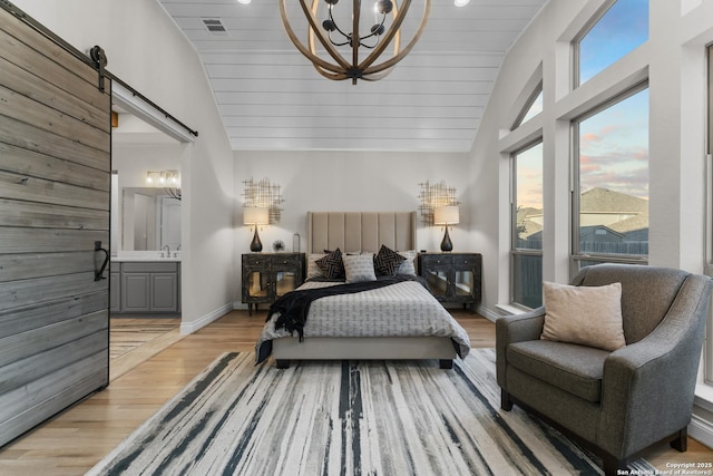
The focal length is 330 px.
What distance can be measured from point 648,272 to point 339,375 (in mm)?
2259

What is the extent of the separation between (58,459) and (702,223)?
3.89 m

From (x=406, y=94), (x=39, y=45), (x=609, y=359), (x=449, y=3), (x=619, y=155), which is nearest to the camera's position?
(x=609, y=359)

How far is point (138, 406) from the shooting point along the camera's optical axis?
2248 mm

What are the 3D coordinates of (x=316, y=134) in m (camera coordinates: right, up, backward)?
(-0.60, 1.58, -4.97)

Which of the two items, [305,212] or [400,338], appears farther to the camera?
[305,212]

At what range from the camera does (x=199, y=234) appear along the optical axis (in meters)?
4.14

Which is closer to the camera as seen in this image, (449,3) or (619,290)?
(619,290)

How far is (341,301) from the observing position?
2875 millimetres

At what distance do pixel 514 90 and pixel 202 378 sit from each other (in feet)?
14.7

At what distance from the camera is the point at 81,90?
227 centimetres

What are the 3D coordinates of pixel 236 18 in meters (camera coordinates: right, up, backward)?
(-1.29, 2.37, -3.52)

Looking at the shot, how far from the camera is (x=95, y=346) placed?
2.39 metres

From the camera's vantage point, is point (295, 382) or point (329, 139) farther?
point (329, 139)

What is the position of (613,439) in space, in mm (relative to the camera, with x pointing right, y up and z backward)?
(1192, -936, -1515)

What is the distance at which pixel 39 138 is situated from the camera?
1.96 metres

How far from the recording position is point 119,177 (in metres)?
5.01

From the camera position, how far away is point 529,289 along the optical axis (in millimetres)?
3902

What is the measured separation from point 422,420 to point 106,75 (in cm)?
337

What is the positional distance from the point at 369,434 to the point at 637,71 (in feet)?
9.88

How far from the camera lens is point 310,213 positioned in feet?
16.6

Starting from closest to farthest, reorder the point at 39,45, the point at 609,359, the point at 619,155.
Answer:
the point at 609,359, the point at 39,45, the point at 619,155

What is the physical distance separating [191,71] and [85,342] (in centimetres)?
316
